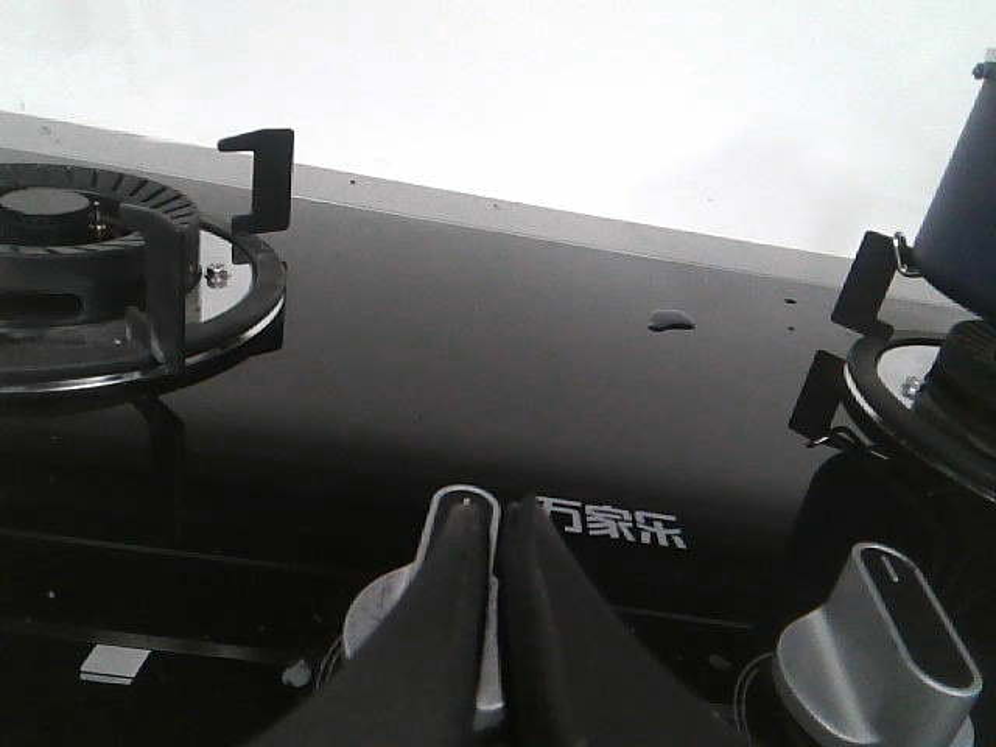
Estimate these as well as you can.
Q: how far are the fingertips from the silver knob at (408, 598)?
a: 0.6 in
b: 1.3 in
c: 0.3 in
b
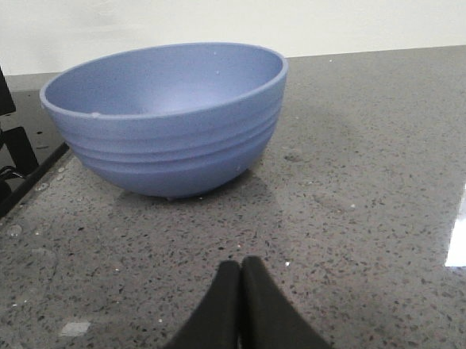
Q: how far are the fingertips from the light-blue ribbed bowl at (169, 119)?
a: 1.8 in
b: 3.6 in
b
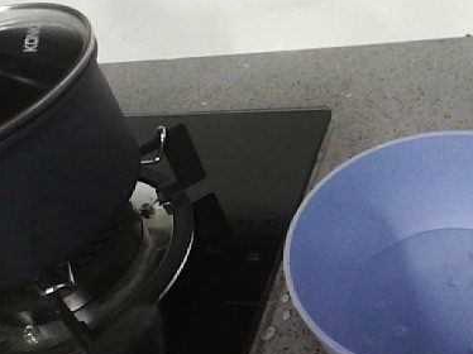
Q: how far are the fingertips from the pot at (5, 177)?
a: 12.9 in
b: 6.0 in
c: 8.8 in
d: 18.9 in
c
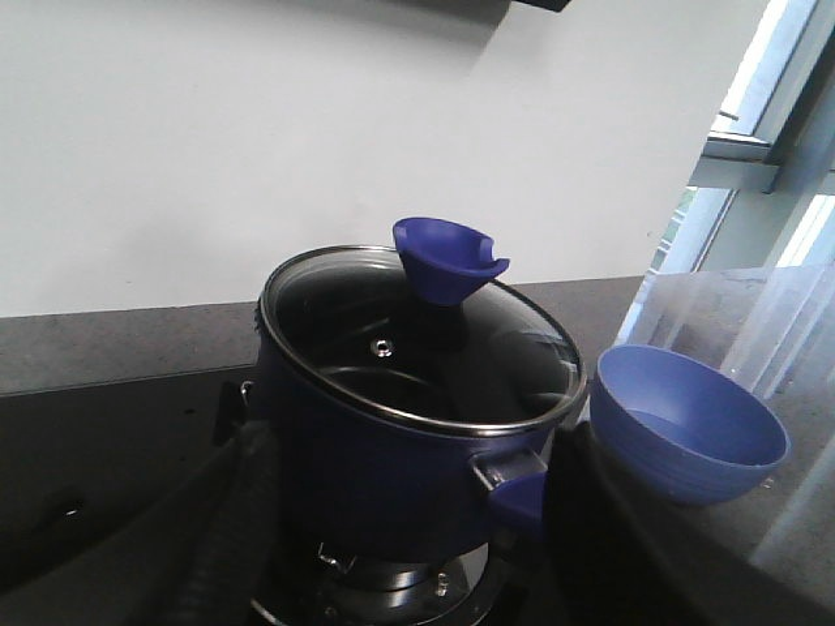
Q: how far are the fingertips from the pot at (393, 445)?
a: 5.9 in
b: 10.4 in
a
